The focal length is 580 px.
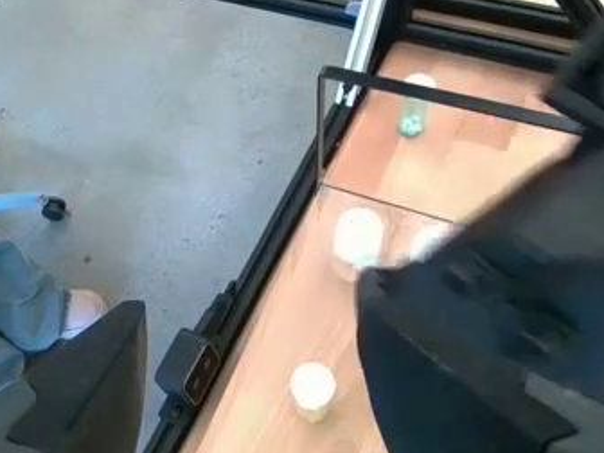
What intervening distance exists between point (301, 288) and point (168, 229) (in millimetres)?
1187

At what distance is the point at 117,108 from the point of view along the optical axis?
72.08 inches

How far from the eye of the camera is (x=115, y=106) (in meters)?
1.836

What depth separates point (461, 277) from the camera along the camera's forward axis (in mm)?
167

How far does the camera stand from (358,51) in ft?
1.977

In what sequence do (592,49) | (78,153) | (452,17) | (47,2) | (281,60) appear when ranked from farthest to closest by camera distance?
(47,2) → (281,60) → (78,153) → (452,17) → (592,49)

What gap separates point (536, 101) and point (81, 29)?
1874mm

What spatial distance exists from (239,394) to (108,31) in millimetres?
1937

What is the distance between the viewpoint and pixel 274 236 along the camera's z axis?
20.71 inches

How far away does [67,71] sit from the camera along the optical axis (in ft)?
6.349

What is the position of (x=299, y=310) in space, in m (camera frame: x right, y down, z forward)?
(-0.004, 0.064, 0.453)

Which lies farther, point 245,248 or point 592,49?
point 245,248

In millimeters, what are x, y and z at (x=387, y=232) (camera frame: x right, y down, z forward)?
(66, 5, 487)

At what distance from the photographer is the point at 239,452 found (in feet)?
1.312

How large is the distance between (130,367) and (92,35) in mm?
2202

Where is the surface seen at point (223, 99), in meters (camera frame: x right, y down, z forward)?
(-0.253, -0.404, 1.834)

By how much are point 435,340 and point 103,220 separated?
1.630m

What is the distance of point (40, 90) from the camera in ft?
6.215

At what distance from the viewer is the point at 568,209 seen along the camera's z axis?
154mm

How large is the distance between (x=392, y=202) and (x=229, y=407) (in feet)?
0.813

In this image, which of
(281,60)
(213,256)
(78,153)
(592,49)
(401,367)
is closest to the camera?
(401,367)

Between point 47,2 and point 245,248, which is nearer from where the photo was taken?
point 245,248

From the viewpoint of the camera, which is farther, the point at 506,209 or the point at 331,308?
the point at 331,308
